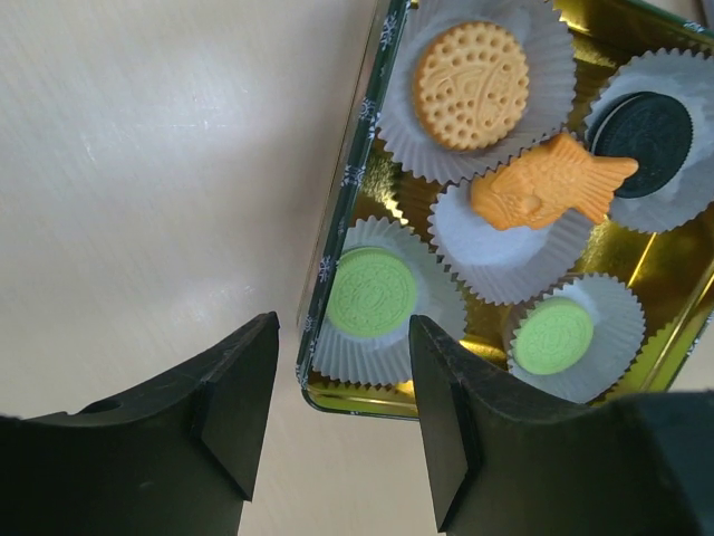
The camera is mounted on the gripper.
If you guide a person sharing the camera's view toward the gold underside by clock directions, with 12 straight ahead, is it closer to 3 o'clock or 9 o'clock?
Answer:
3 o'clock
Stitching this image onto the left end of a panorama, would the black cookie sit nearer the stitch line than the far edge?
Answer:
yes
Pulling the gold underside to centre it in the picture: is the trailing edge its left or right side?
Answer:
right
If this photo were flipped vertically, which side would the black cookie be on, right or left?
Answer:
right
